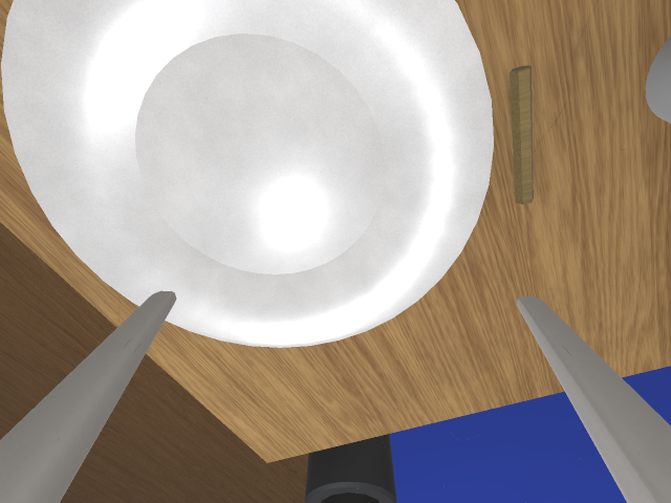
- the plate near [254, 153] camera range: 177 millimeters
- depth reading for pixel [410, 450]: 599 millimeters
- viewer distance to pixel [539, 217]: 197 millimeters
